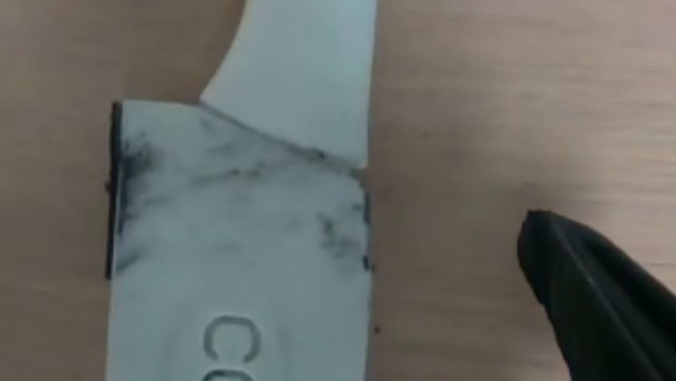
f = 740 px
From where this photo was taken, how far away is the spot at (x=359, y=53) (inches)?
5.5 inches
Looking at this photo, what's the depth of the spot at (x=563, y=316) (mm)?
122 millimeters
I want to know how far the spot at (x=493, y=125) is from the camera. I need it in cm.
15.7 centimeters
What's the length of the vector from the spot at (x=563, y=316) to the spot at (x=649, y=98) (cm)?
6.1 centimeters
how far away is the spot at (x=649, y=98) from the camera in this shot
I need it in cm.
16.3 centimeters
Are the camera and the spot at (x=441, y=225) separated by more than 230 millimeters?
Nope
